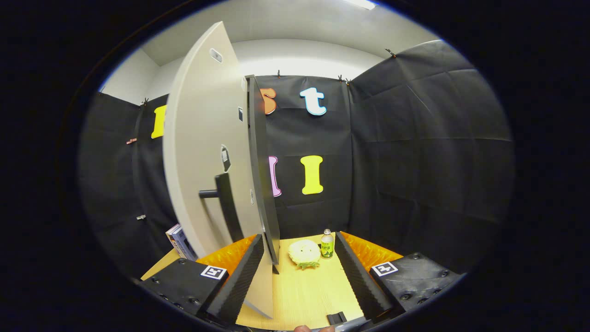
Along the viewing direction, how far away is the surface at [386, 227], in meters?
~0.832 m
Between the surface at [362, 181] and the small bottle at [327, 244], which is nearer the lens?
the small bottle at [327, 244]
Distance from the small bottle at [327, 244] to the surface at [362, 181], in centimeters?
~61.7 cm
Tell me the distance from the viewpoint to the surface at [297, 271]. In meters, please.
~0.593 m
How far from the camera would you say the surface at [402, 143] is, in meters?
~0.683 m
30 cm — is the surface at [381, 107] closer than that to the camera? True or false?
false
